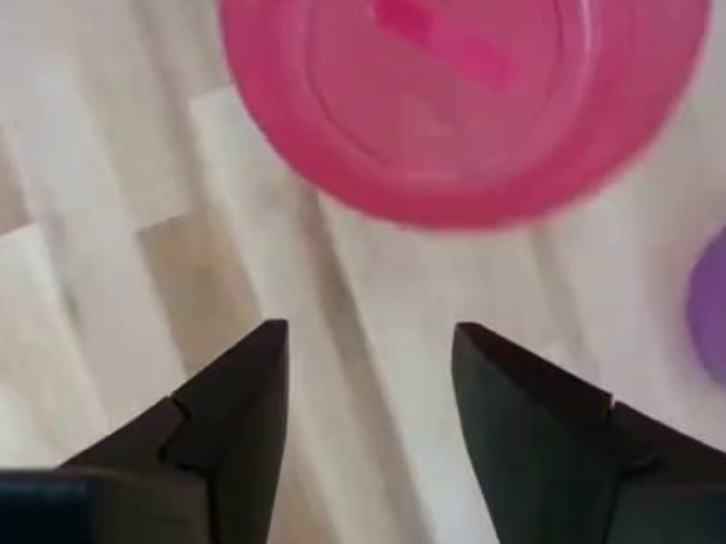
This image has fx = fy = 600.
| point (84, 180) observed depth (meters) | 0.276 |
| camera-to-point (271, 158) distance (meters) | 0.282 |
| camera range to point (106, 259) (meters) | 0.279 |
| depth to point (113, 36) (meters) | 0.273 |
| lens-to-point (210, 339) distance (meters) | 0.285 |
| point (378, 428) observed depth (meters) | 0.294 |
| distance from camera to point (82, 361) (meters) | 0.281 |
